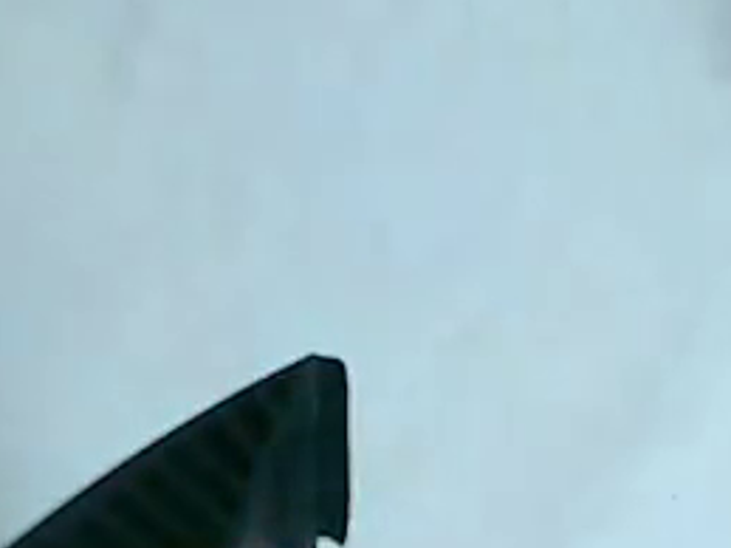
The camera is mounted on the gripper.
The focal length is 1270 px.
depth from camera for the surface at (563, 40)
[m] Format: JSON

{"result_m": 0.245}

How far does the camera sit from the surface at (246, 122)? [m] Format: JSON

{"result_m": 0.246}

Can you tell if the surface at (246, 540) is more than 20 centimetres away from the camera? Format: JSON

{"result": false}

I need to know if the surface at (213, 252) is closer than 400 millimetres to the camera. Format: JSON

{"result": true}

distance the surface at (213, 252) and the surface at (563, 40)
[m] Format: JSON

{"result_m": 0.080}

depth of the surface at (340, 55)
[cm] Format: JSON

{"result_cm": 24.4}

